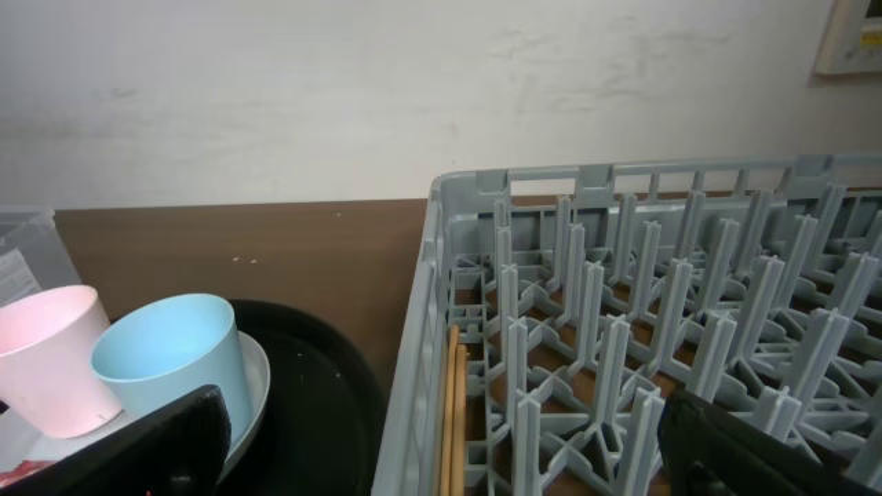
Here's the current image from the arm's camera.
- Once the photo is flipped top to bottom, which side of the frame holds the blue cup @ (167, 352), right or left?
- Left.
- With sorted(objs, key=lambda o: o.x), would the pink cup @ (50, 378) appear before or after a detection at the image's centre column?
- Before.
